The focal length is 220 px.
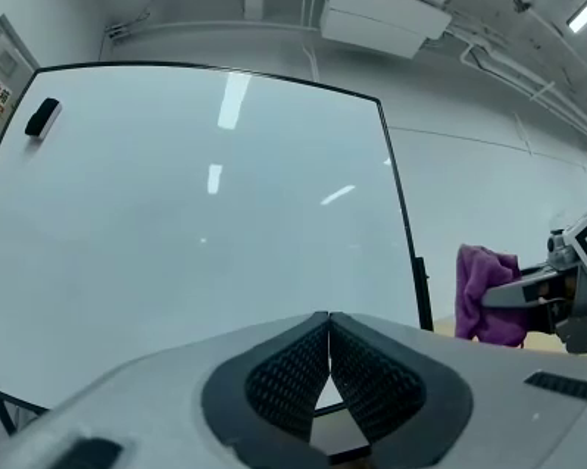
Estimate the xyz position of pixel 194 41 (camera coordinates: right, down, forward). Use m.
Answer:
(-0.873, -1.525, 1.377)

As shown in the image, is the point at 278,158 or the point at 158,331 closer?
the point at 158,331

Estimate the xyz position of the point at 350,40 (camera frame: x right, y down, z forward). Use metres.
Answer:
(0.414, -1.537, 1.329)

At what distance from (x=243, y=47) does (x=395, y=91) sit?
4.335 feet

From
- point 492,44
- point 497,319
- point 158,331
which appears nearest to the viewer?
point 497,319

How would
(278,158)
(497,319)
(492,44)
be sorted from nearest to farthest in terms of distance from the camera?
(497,319) < (278,158) < (492,44)

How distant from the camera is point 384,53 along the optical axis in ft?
5.300

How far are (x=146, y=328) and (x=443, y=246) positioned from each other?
1601 millimetres

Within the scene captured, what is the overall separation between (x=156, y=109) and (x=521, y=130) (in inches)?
131.23

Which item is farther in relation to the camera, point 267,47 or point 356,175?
point 267,47

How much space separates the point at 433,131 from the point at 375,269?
161.6 centimetres

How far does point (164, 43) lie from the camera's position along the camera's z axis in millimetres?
1349

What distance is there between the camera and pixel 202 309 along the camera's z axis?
1.418 ft

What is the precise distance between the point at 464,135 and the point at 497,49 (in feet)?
3.189

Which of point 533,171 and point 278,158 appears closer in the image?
point 278,158

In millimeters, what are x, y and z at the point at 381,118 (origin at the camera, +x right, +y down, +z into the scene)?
(295, -394, 652)

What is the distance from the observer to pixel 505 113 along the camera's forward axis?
1633 millimetres

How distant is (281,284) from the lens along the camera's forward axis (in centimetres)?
48.4

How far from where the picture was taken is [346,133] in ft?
1.997

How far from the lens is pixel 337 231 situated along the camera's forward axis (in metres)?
0.542

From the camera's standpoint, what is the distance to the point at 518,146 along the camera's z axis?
1.568 m

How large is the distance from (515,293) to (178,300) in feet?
1.742

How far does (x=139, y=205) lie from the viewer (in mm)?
433
